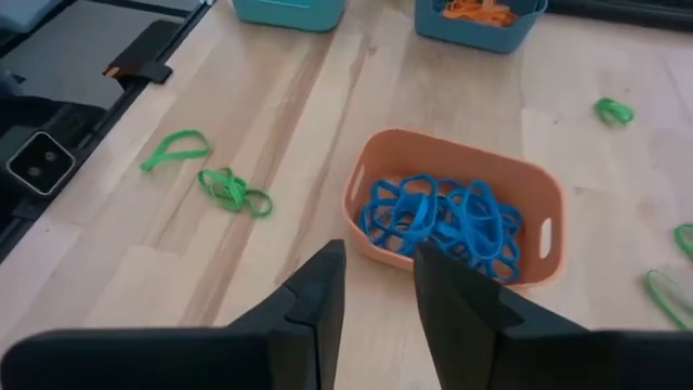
> For this image, determine the depth of the surface at (283,311).
approx. 6.3 cm
> I'd like to know the distance between the surface at (510,121) and the surface at (460,198).
approx. 15.2 cm
> How much extra distance from the camera does the surface at (510,121) have compared with the surface at (89,280)?
approx. 10.6 cm
> how far apart the surface at (543,77) and the surface at (89,280)
approx. 50.9 cm
> Camera distance of the surface at (543,77)?
approx. 42.2 cm
> Is the surface at (584,109) at less than 70 cm from the camera? (Y/N)
Y
